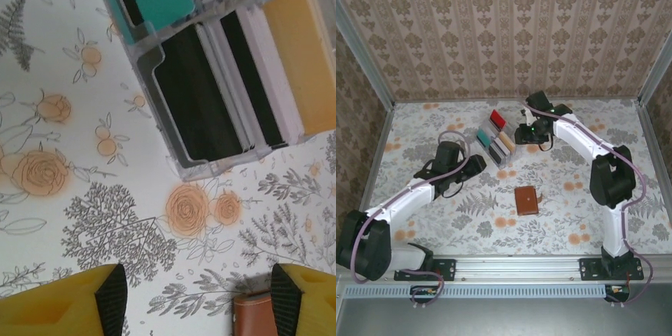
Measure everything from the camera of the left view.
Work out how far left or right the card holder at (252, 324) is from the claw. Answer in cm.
right by 4.6 cm
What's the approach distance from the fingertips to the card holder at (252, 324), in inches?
approx. 3.6 in
